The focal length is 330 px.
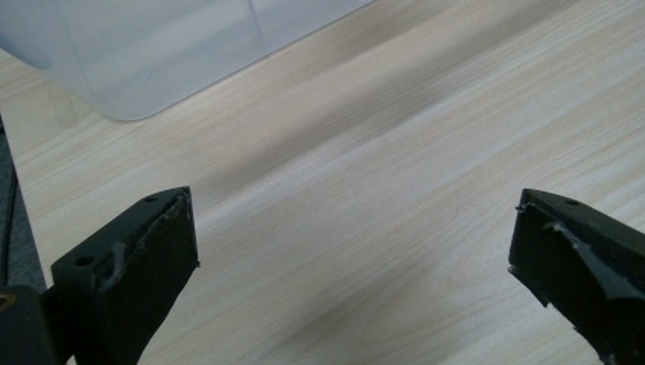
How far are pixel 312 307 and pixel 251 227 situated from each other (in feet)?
0.146

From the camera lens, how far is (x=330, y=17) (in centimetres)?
18.1

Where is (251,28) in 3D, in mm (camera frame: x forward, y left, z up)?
(181, 39, 85)

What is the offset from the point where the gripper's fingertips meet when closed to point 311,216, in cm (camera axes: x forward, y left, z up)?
(3.7, 1.5, -0.8)

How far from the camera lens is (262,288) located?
0.469 feet

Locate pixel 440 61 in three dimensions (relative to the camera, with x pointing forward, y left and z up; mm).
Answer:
(169, -61, 62)

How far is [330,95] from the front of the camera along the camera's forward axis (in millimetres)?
168

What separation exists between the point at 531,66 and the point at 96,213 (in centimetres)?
22.6

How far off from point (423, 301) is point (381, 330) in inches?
0.84

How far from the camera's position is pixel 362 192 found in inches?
6.00

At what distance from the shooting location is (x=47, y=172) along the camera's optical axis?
0.165m

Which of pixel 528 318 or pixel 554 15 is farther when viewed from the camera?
pixel 554 15

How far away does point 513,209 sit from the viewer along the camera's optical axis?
0.146m

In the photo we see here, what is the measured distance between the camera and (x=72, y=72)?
0.484 feet

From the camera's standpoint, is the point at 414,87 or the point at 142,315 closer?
the point at 142,315

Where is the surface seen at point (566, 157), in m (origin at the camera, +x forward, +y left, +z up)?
(0.151, -0.113, 0.012)

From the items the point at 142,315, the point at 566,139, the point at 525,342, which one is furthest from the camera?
the point at 566,139

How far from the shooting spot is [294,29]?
180 mm

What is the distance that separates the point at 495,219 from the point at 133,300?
13.9 centimetres

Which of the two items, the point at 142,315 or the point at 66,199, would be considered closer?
the point at 142,315

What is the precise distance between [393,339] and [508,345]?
0.046 meters

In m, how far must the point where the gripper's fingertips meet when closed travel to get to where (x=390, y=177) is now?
0.047

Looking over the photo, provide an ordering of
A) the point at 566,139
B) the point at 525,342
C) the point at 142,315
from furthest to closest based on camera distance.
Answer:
the point at 566,139
the point at 525,342
the point at 142,315

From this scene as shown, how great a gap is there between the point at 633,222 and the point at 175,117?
217 mm

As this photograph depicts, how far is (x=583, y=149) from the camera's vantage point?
152 mm

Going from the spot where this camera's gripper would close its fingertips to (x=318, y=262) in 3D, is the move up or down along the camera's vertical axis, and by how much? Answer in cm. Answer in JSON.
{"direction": "down", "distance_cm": 2.7}

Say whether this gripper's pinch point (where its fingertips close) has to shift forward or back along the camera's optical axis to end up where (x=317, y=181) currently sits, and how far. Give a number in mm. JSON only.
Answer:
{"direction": "forward", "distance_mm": 42}
